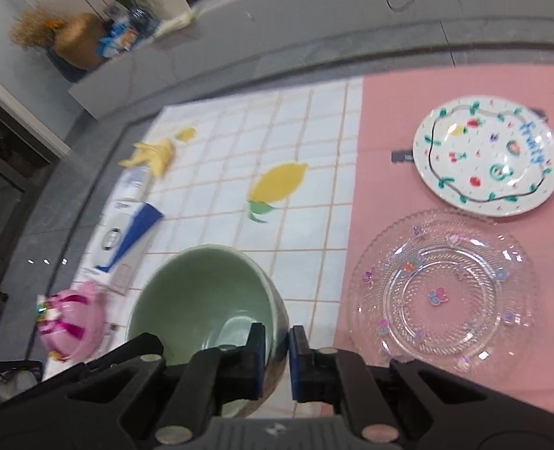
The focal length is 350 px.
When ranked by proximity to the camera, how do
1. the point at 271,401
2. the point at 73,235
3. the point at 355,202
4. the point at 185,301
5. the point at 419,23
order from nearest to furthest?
the point at 185,301, the point at 271,401, the point at 355,202, the point at 419,23, the point at 73,235

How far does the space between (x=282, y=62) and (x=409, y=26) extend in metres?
0.52

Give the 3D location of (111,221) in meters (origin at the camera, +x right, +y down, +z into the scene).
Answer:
(-0.220, -0.007, 0.432)

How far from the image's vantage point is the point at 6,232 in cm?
170.8

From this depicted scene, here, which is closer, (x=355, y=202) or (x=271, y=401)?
(x=271, y=401)

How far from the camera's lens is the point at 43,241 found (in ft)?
4.92

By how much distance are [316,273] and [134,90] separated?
1800 mm

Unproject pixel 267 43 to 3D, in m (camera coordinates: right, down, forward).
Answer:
(-0.041, -0.760, 1.332)

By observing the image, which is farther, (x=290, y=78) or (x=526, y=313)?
(x=290, y=78)

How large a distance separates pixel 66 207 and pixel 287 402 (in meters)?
1.71

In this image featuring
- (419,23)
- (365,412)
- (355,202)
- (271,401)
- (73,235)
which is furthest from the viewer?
(73,235)

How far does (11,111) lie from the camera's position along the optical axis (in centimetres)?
159.5

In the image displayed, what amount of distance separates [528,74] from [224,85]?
1.27m

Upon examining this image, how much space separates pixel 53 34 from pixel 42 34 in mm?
65

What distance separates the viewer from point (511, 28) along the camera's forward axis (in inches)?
34.87

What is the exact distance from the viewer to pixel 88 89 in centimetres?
173.6

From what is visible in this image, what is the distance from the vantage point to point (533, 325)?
7.58 inches

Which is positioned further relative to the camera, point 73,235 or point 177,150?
point 73,235

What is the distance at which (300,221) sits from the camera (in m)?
0.33

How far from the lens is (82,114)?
6.575ft

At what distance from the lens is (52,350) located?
0.34 meters

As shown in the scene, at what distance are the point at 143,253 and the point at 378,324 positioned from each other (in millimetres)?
288

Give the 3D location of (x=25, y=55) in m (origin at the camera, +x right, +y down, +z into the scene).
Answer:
(-1.529, -1.077, 1.555)
